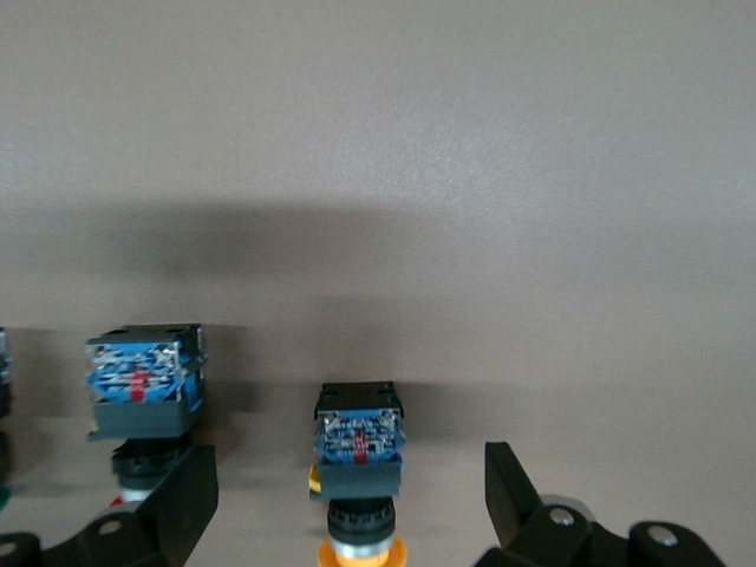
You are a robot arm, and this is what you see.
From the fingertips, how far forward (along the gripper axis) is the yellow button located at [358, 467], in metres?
Approx. 0.020 m

